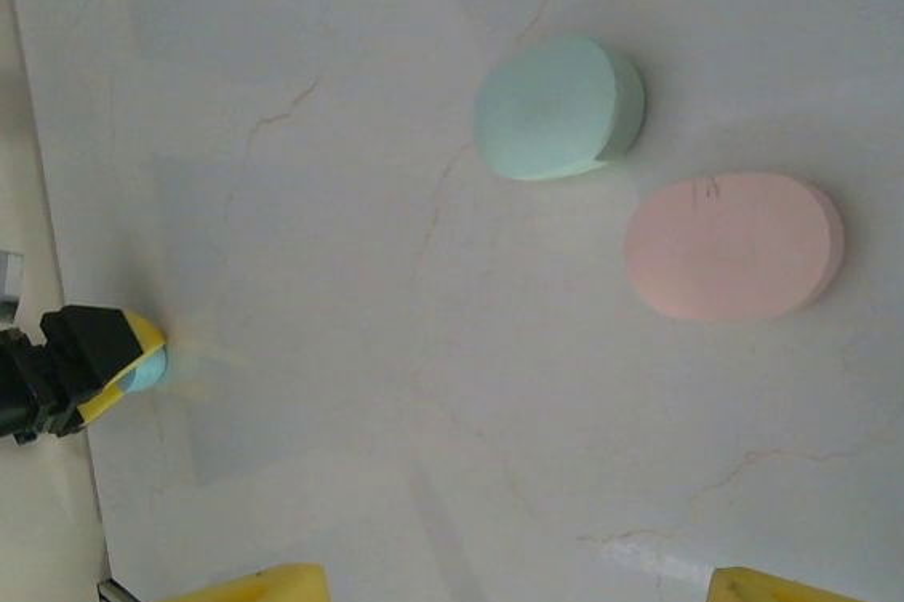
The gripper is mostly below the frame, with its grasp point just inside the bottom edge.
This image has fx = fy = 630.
How far is it from the fingertips to the mint-green pebble-shaped case seen at (556, 108)? In mm, please. Digits only. 157
In which lateral direction, left or right, does the pink oval case seen at (733, 247) sit relative to the gripper? right
What's the along-axis gap between the gripper tips and the pink oval case seen at (733, 247)? In mm, please. Digits only. 99
Please tell me if, in the camera image, the end effector must shift up or down to be aimed at the pink oval case seen at (733, 247). up
